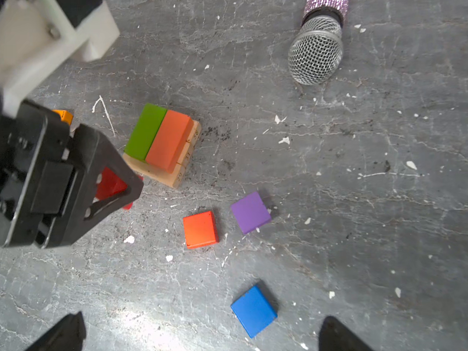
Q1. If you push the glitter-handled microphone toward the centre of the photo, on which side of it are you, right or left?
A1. right

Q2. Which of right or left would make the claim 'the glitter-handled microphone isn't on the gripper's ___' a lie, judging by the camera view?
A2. right

